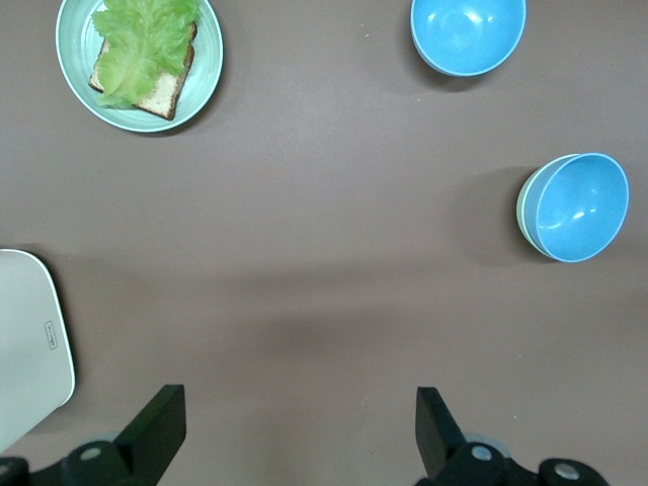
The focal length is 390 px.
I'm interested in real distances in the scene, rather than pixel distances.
Between the spot at (608,329) and the spot at (223,67), how far is it? Reply in plain English.
The distance separating the spot at (223,67) and the spot at (608,329) is roughly 0.651 meters.
How far from the camera would you say the blue bowl at (577,206) is? Reply in plain English. Don't guess: give "none" if it isn't shown.
The image puts the blue bowl at (577,206) at a depth of 0.518 meters.
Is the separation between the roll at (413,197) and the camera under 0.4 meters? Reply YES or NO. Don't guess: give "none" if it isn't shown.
none
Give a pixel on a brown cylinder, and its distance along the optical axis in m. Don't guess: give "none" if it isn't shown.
none
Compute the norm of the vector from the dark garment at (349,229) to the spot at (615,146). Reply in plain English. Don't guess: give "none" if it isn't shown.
none
